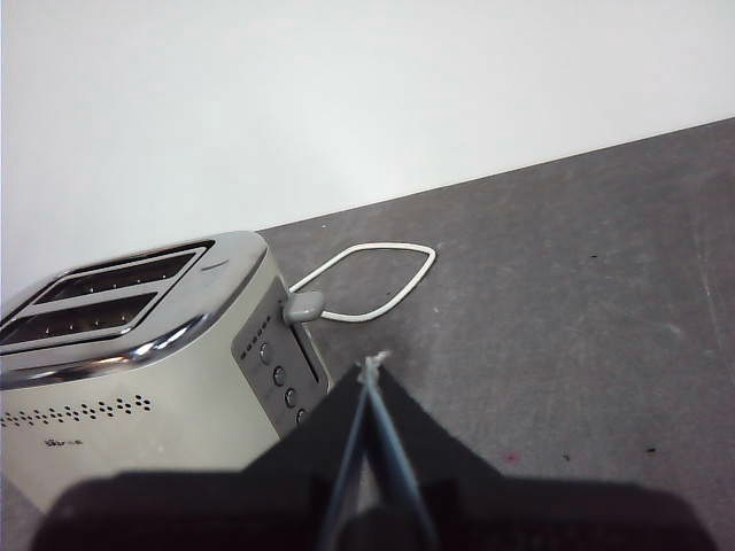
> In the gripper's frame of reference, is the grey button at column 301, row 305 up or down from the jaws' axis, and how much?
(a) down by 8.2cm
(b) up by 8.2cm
(a)
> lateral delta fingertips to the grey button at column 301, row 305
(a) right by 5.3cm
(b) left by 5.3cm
(b)
